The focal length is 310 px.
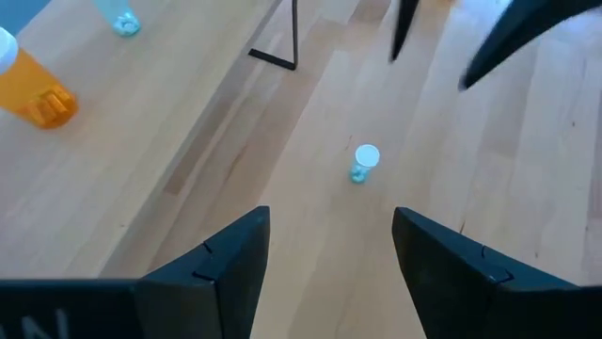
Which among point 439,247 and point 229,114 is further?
point 229,114

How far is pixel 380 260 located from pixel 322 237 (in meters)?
0.072

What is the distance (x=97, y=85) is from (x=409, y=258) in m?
0.286

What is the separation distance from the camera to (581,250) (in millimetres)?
357

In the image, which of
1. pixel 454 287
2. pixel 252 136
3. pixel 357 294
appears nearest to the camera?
pixel 454 287

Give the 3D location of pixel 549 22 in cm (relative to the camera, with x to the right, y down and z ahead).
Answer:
(13.6, -8.3, 16.7)

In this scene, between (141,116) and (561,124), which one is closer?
(141,116)

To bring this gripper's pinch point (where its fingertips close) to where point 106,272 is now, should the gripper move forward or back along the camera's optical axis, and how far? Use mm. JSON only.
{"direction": "forward", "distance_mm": 102}

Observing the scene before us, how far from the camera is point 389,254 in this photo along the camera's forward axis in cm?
35.4

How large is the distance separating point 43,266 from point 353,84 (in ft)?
1.274

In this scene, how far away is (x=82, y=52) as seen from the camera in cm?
26.9

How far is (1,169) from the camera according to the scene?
231mm

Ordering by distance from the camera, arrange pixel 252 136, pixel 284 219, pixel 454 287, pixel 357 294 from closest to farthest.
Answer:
pixel 454 287, pixel 357 294, pixel 284 219, pixel 252 136

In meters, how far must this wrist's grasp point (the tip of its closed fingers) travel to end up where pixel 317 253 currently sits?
0.255

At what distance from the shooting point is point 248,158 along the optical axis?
394 mm

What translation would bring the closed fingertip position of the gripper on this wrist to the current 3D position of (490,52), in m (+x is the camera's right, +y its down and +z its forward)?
(0.118, -0.101, 0.097)

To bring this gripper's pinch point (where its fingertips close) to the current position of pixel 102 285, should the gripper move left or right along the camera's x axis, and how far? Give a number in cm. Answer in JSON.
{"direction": "left", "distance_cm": 3.3}

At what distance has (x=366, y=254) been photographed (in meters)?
0.353

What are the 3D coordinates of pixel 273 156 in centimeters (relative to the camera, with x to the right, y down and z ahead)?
(-4.0, -2.0, 39.5)

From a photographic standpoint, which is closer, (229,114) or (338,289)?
(338,289)

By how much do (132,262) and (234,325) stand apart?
0.335 metres

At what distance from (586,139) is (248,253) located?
0.519m

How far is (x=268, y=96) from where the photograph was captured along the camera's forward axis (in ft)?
1.403

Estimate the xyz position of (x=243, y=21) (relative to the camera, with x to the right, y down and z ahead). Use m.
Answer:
(-0.057, -0.141, 0.283)

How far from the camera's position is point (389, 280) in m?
0.344

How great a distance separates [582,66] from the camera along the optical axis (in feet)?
1.481

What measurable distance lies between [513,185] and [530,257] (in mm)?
88
